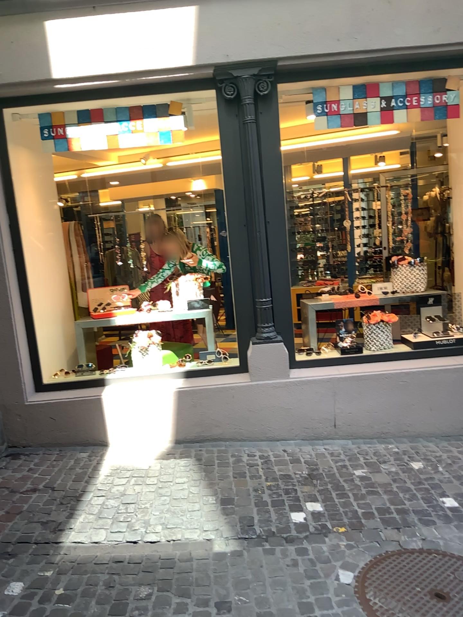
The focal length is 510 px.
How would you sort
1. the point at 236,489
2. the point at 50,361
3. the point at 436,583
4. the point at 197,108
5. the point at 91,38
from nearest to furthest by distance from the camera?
the point at 436,583, the point at 236,489, the point at 91,38, the point at 197,108, the point at 50,361

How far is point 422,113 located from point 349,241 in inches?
46.5

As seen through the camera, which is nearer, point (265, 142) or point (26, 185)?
point (265, 142)

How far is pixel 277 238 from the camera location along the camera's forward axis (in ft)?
12.9

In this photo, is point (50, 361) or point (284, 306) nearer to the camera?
point (284, 306)

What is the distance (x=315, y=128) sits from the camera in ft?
12.7

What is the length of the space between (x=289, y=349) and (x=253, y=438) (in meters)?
0.75

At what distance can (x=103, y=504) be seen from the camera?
3.15 meters

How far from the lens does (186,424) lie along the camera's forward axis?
3.99 m

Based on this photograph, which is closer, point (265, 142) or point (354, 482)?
point (354, 482)

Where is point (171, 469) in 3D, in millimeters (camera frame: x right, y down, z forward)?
(-427, 1140, 3582)

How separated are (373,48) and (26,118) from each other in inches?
104

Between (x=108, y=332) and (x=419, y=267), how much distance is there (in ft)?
9.44

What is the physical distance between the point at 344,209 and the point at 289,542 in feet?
9.32

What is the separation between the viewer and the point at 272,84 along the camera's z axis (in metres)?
3.69

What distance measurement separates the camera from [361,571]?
2457mm

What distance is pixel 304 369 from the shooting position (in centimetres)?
403

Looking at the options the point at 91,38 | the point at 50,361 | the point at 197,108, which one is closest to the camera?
the point at 91,38

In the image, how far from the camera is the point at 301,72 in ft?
12.2

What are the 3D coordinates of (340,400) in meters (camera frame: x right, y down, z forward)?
(0.83, 0.72, 3.97)

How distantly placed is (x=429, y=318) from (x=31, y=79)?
3632 mm

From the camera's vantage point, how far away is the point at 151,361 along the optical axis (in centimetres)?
411

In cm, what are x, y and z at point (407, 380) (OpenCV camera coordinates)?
(135, 57, 396)
